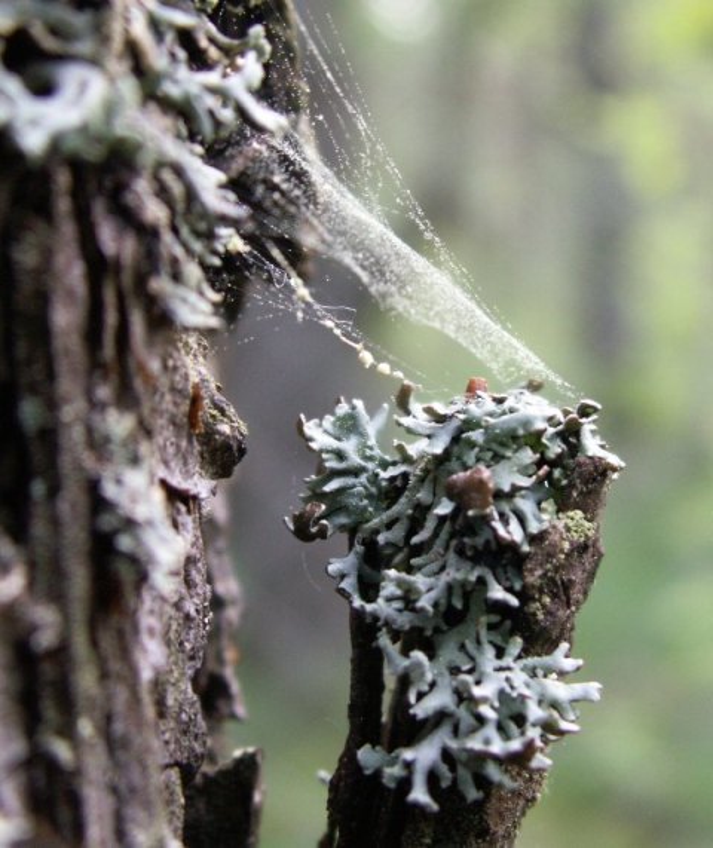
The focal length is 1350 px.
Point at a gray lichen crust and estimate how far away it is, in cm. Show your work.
Position in the image: (453, 573)
Endpoints: (438, 404), (474, 799)
Span in pixels = √((474 - 438)² + (799 - 404)²) = 397 px
True span ≈ 4.5 cm
Depth = focal length · true span / span in pixels = 1350 · 4.5 / 397 = 15.3 cm
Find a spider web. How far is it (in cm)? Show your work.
Position in the image: (373, 235)
Endpoints: (299, 18), (504, 383)
Span in pixels = √((504 - 299)² + (383 - 18)²) = 419 px
True span ≈ 6.0 cm
Depth = focal length · true span / span in pixels = 1350 · 6.0 / 419 = 19.3 cm
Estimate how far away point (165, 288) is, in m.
0.129
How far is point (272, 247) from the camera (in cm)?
17.4
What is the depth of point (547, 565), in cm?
15.2
